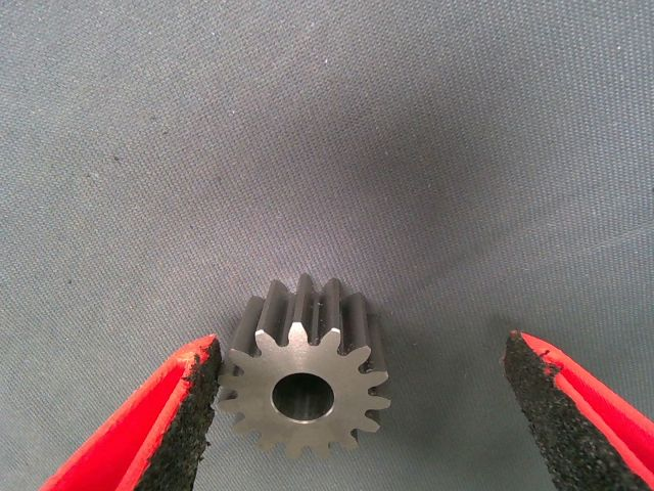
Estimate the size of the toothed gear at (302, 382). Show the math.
Real span ≈ 4.1 cm
Endpoints: (299, 280), (305, 446)
Span in pixels = √((305 - 299)² + (446 - 280)²) = 166 px
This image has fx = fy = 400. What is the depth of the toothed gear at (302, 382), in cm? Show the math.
Distance = focal length × real span / span in pixels = 400 × 4.1 / 166 = 9.9 cm
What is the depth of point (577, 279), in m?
0.11
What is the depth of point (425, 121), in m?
0.09
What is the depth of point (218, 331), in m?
0.12
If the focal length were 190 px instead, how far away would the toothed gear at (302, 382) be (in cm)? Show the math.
Distance = focal length × real span / span in pixels = 190 × 4.1 / 166 = 4.7 cm
